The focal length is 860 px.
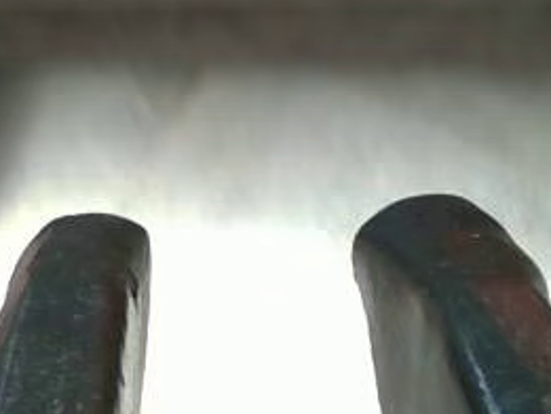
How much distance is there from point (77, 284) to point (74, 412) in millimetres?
17

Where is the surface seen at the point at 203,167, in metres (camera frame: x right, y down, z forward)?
(-0.066, -0.036, 0.788)

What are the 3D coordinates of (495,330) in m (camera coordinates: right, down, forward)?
(0.017, 0.010, 0.070)

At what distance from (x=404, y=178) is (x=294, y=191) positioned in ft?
0.31

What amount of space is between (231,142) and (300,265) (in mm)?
137

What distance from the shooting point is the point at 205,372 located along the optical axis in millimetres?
715

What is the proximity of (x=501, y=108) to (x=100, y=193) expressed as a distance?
36.5cm

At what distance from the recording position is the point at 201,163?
790mm

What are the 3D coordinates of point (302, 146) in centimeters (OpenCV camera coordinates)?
(2.4, -5.5, 78.2)

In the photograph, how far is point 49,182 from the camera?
2.644 feet

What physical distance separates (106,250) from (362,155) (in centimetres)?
69.4

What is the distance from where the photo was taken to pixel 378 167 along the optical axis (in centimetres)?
76.2

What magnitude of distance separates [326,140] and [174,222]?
15.5 centimetres

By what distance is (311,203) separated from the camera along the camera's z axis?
0.76 m

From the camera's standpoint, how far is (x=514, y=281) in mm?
79

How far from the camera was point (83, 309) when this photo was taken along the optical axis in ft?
0.23

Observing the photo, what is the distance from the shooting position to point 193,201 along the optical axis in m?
0.78

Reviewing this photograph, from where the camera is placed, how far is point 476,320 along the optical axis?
0.07m
